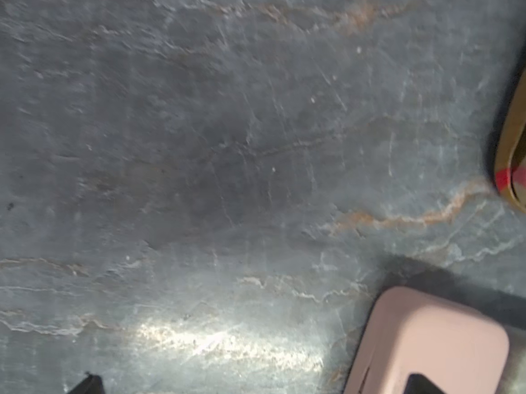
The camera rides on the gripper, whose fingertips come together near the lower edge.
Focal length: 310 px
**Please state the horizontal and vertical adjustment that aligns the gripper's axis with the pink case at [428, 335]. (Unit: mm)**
Right by 90 millimeters / down by 28 millimeters

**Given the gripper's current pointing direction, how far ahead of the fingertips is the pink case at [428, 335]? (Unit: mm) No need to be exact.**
48 millimeters

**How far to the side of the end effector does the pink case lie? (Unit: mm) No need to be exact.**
Right by 90 millimeters

